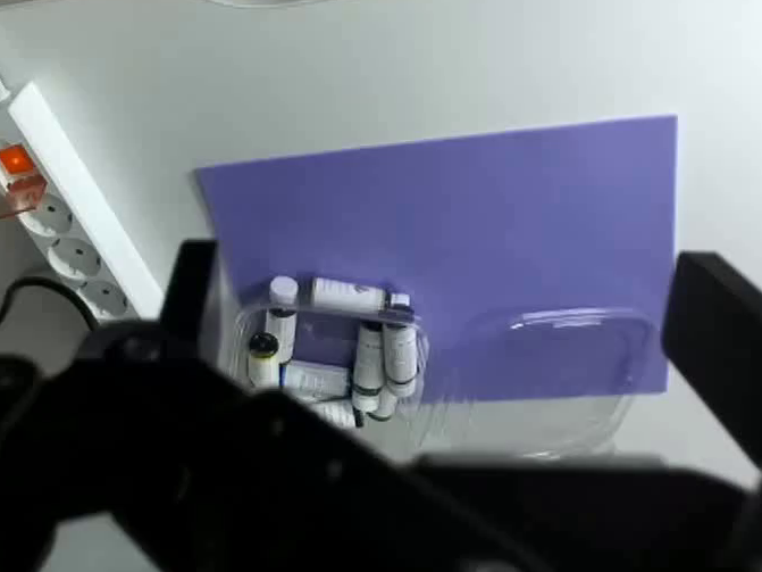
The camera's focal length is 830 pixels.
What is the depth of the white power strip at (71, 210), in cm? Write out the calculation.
True size ≈ 5.9 cm
Edge pixels: (30, 237), (100, 193)
Size in the image = sqrt((100 - 30)^2 + (237 - 193)^2) = 83 px
Distance = focal length * true size / size in the image = 830 * 5.9 / 83 = 59.0 cm
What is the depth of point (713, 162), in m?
0.56
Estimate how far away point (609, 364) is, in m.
0.67
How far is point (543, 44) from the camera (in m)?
0.52
